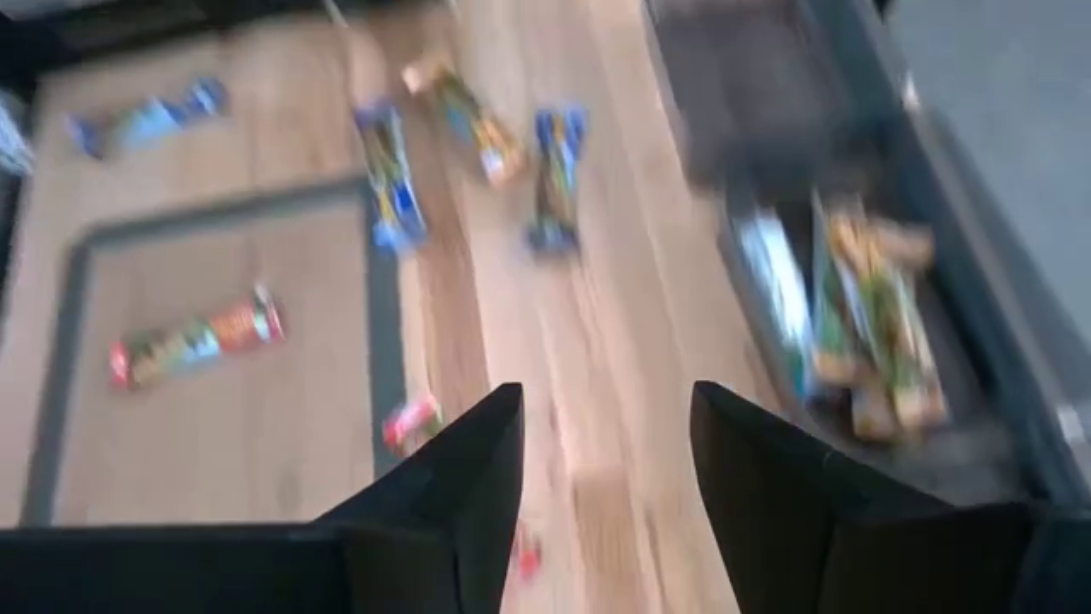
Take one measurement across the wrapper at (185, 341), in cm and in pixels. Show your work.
True span ≈ 14.3 cm
Opposite edges: (111, 367), (277, 309)
Span in pixels = √((277 - 111)² + (367 - 309)²) = 176 px
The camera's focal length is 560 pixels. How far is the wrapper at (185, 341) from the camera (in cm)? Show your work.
Depth = focal length · true span / span in pixels = 560 · 14.3 / 176 = 45.5 cm
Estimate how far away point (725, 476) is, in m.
0.086
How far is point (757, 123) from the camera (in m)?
0.436
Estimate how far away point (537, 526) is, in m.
0.358
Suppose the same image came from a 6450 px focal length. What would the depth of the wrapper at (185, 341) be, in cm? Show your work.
Depth = focal length · true span / span in pixels = 6450 · 14.3 / 176 = 524.1 cm
